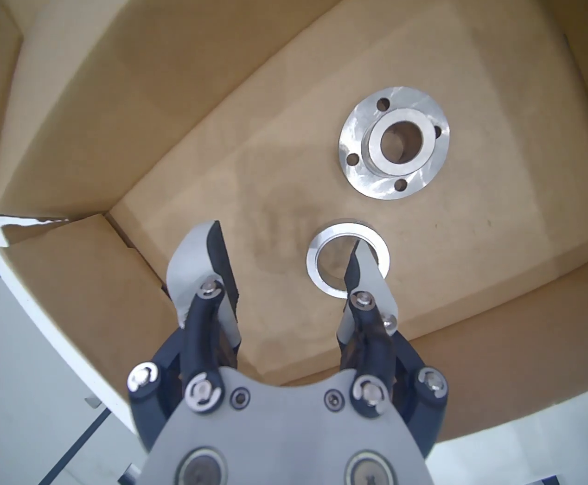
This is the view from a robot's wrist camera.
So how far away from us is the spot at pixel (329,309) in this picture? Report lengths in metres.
0.159 metres
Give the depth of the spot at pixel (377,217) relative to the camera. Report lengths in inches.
5.4 inches
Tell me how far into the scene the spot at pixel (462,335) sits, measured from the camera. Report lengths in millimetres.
140 millimetres
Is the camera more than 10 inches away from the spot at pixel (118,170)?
no
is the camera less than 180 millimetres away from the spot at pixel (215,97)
yes
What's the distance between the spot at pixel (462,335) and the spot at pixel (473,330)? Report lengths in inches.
0.3 inches
